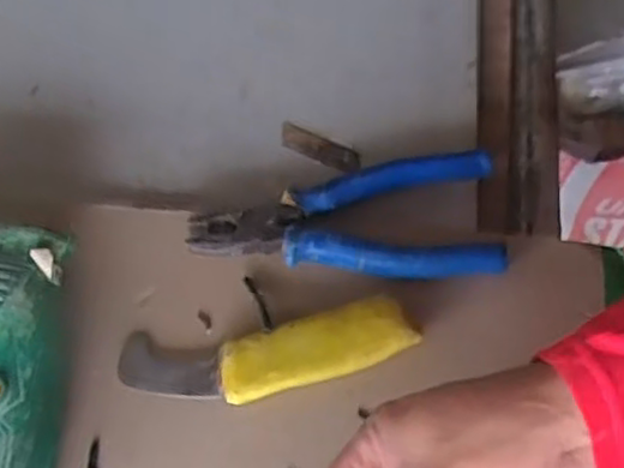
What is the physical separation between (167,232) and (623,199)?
0.764m

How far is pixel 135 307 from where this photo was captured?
502mm

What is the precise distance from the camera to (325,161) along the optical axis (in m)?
0.547

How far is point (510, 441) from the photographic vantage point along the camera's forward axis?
30.4 centimetres

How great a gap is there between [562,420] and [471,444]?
0.035m

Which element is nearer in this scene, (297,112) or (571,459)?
(571,459)

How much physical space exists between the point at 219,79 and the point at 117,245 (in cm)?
14.3

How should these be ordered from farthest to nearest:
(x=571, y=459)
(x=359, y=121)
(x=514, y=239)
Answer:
(x=359, y=121) → (x=514, y=239) → (x=571, y=459)

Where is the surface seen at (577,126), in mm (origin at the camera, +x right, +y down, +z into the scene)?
(358, -145, 1107)

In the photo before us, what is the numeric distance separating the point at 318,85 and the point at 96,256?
19.0 cm

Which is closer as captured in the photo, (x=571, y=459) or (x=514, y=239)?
(x=571, y=459)

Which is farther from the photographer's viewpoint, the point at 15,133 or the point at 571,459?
the point at 15,133

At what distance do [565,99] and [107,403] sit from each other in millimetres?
886

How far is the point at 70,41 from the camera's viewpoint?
61.3 cm

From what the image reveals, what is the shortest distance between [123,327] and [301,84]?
0.209 m

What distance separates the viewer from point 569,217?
3.621ft

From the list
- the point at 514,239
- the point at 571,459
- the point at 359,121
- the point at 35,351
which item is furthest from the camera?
the point at 359,121

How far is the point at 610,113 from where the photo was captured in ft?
3.810

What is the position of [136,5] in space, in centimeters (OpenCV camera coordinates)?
(-12.7, -16.6, 61.5)

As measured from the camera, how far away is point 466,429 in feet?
1.019

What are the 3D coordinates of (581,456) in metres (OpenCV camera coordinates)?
(0.102, 0.085, 0.312)

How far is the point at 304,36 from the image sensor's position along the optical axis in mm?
598

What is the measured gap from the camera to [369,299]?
481 millimetres
